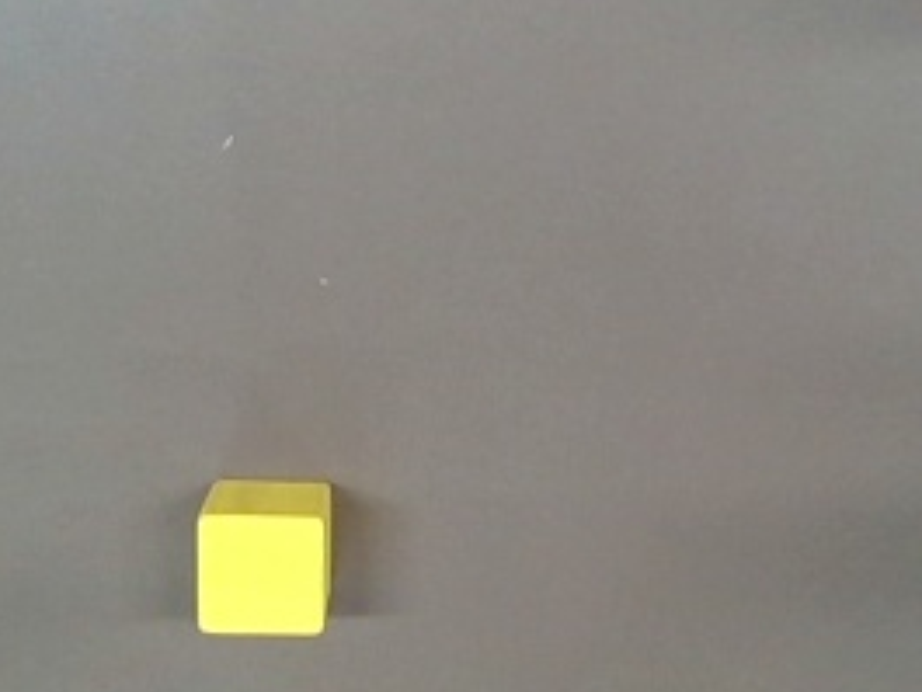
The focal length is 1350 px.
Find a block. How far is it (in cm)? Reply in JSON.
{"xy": [269, 558], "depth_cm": 52.8}
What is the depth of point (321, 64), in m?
0.540
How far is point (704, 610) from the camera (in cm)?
58.2
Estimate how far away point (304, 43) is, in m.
0.538
